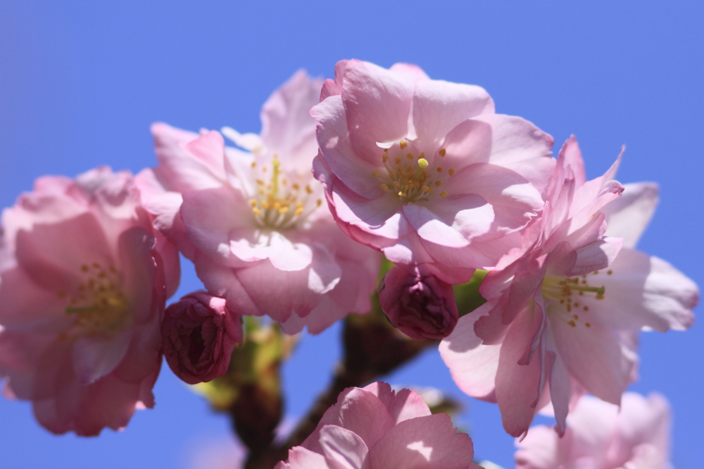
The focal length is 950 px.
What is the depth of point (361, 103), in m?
0.138
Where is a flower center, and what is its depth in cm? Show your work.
Pixel: (412, 173)
Opposite edges: (374, 171), (442, 182)
Apparent size = √((442 - 374)² + (182 - 171)²) = 69 px
Real size ≈ 1.1 cm
Depth = focal length · real size / apparent size = 950 · 1.1 / 69 = 15.1 cm
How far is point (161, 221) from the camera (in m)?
0.139
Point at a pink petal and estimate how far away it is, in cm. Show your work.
Pixel: (520, 375)
Opposite edges: (514, 436), (531, 304)
Apparent size = √((531 - 514)² + (436 - 304)²) = 133 px
Real size ≈ 1.9 cm
Depth = focal length · real size / apparent size = 950 · 1.9 / 133 = 13.6 cm
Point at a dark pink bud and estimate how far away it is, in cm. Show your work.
Pixel: (200, 336)
Opposite edges: (194, 384), (205, 292)
Apparent size = √((205 - 194)² + (384 - 292)²) = 93 px
Real size ≈ 1.3 cm
Depth = focal length · real size / apparent size = 950 · 1.3 / 93 = 13.3 cm
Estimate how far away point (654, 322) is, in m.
0.153
